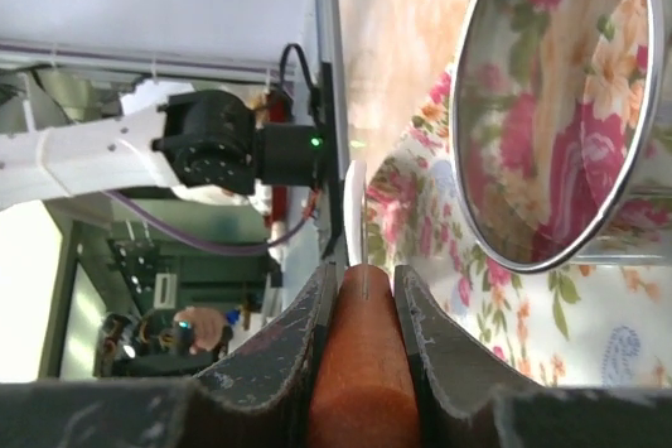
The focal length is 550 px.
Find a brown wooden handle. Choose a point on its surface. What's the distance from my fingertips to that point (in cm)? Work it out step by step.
Where the fingertips would meet: at (370, 275), depth ≈ 14.9 cm
Brown wooden handle: at (363, 436), depth ≈ 6.9 cm
Forward = object depth - fingertip depth = 6.9 - 14.9 = -8.0 cm
Right of the fingertips ≈ 0.1 cm
Down from the fingertips ≈ 1.0 cm
Total distance = √(forward² + right² + down²) = √((-8.0)² + 0.1² + 1.0²) = 8.1 cm
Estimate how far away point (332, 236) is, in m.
0.508
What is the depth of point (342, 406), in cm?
7.0
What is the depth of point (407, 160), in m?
0.271
